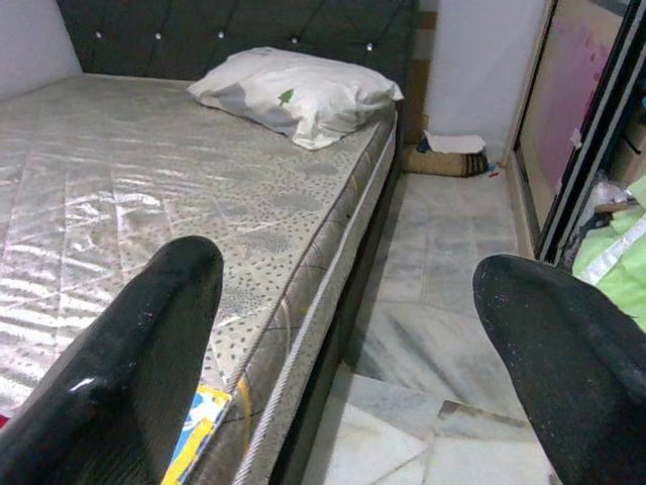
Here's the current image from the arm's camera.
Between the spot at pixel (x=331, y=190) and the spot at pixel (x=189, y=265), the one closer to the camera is the spot at pixel (x=189, y=265).
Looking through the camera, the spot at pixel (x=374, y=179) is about 108 centimetres away.
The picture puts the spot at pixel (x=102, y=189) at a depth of 88 centimetres.
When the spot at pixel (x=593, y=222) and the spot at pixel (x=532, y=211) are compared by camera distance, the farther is the spot at pixel (x=532, y=211).
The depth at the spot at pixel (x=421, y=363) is 97 centimetres.
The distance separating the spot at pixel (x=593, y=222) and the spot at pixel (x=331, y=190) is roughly 59 centimetres.
